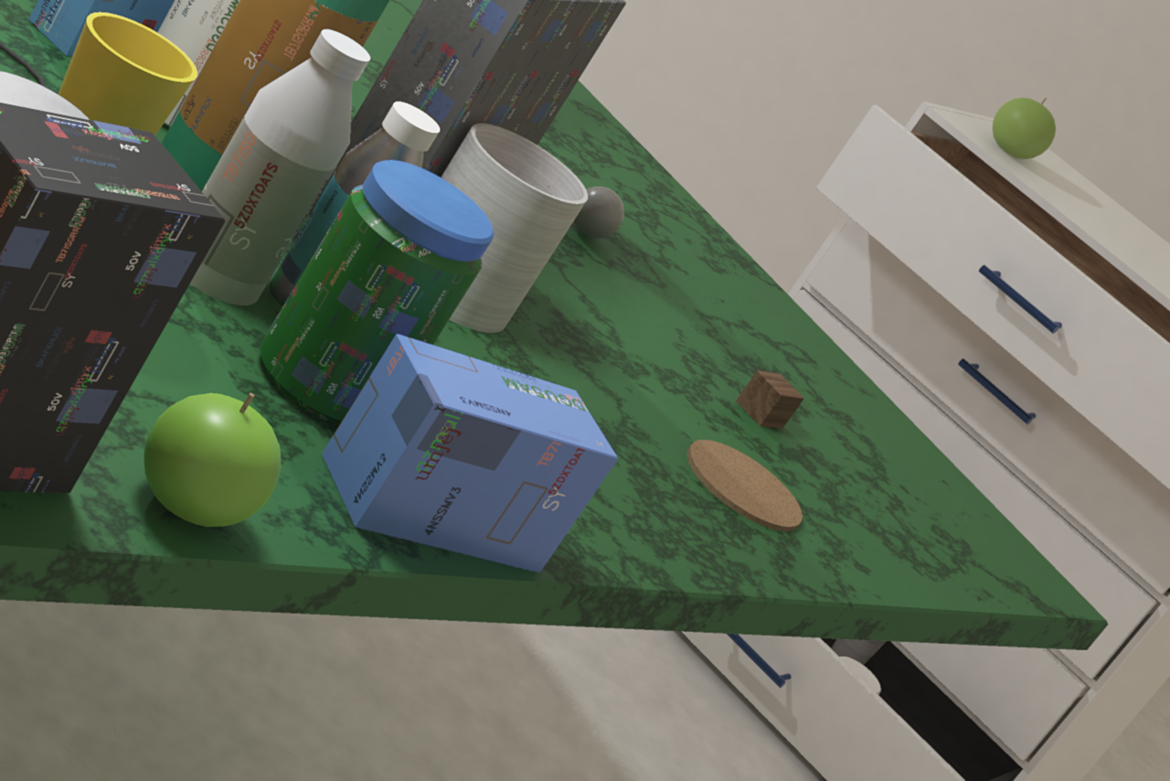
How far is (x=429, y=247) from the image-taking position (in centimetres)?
109.6

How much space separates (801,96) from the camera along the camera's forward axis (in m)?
3.791

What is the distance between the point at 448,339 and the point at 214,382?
0.800 feet

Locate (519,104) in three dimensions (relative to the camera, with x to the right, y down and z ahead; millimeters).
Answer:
(-43, -190, 1408)

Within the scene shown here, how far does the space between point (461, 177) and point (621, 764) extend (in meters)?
1.242

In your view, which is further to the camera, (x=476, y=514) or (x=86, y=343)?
(x=476, y=514)

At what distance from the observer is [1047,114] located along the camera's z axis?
2.741 metres

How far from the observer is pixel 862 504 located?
1.489 m

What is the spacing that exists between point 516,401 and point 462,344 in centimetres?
24.6

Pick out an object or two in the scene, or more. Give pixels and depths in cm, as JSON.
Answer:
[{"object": "mug", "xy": [512, 218], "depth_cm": 132.2}, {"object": "cube", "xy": [770, 400], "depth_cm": 150.0}]

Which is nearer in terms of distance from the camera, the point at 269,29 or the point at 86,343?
the point at 86,343

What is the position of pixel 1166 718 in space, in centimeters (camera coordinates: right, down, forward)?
(96.8, 54.5, 352.7)

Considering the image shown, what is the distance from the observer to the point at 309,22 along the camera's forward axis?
1224mm

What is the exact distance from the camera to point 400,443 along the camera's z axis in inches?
41.25

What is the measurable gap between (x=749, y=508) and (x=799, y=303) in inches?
59.13

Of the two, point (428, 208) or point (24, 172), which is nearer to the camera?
point (24, 172)

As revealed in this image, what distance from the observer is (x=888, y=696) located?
2955 millimetres

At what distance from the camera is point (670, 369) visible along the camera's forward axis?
1.500m
